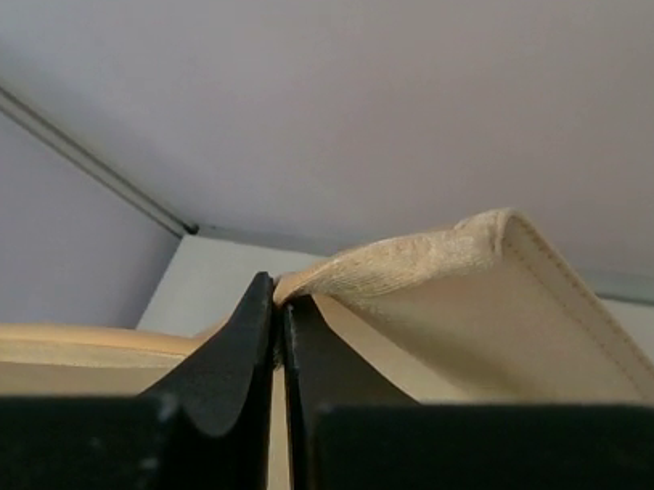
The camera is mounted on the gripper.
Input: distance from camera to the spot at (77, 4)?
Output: 0.502 m.
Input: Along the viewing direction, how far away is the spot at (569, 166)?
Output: 0.449 m.
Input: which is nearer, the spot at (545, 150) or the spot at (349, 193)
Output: The spot at (545, 150).
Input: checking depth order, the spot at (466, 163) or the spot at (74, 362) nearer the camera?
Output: The spot at (74, 362).
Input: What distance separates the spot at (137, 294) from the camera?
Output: 0.948 m.
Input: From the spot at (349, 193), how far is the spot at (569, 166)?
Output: 0.242 m.
